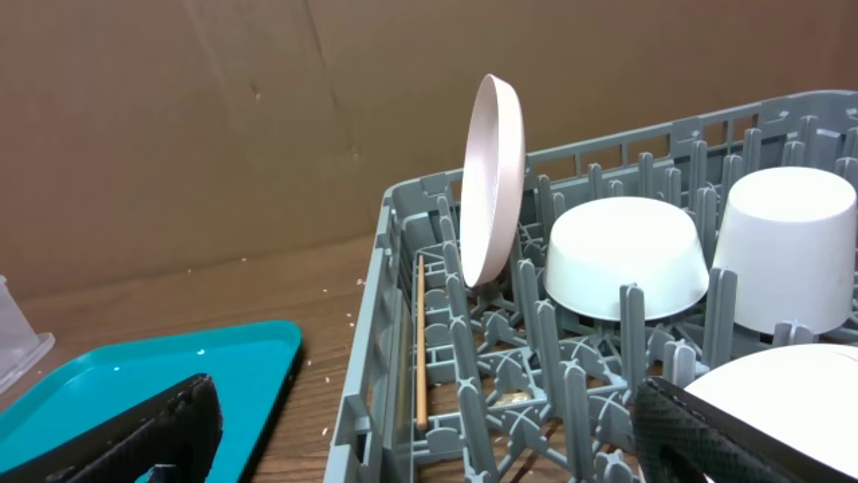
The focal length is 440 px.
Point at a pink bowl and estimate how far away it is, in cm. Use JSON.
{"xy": [502, 138], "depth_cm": 30.0}
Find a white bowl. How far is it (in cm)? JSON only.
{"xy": [624, 239], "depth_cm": 29.5}
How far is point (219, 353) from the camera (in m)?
0.453
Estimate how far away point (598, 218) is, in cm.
32.9
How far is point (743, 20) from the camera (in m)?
0.491
